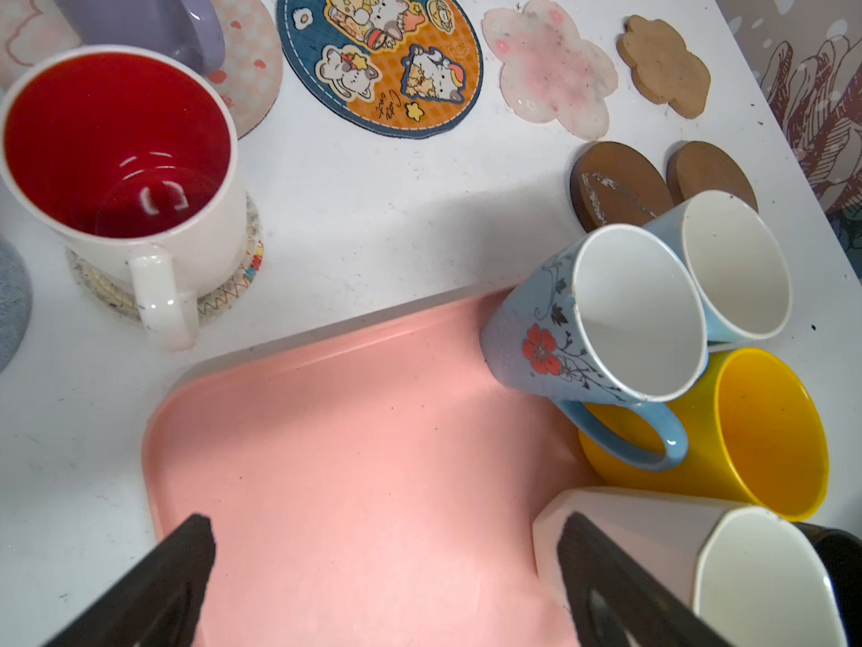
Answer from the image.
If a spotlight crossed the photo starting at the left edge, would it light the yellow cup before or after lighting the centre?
After

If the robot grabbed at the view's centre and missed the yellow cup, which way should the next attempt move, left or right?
Right

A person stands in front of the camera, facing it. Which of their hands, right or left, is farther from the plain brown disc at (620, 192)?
Right

